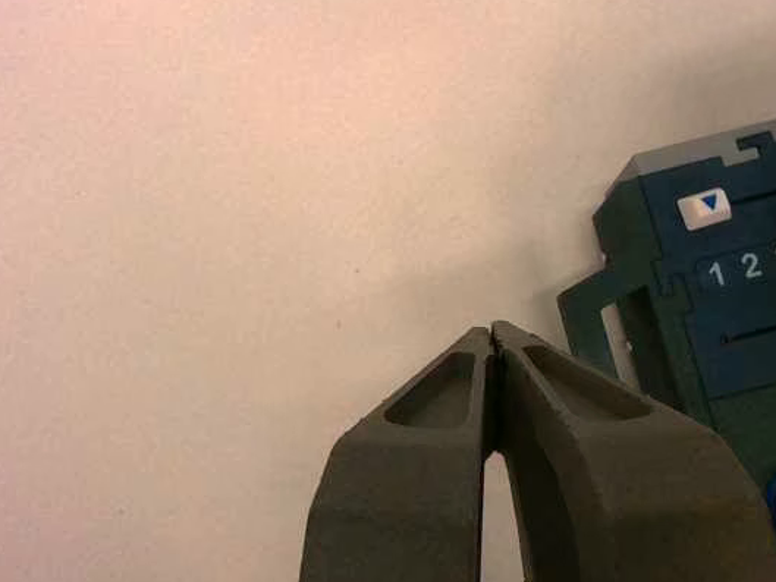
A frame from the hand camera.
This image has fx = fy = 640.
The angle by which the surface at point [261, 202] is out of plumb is 90 deg.
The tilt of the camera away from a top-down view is 10 deg.
